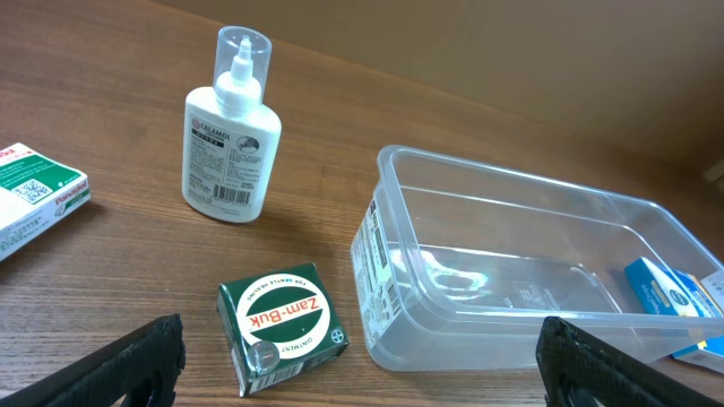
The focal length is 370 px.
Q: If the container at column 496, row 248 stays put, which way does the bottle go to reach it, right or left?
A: right
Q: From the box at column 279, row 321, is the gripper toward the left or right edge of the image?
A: right
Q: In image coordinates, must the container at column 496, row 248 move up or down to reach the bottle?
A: up
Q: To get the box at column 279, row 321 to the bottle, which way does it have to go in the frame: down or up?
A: up
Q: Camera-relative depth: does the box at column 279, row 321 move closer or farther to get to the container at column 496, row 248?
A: farther
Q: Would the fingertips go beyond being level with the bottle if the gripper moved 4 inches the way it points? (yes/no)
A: no
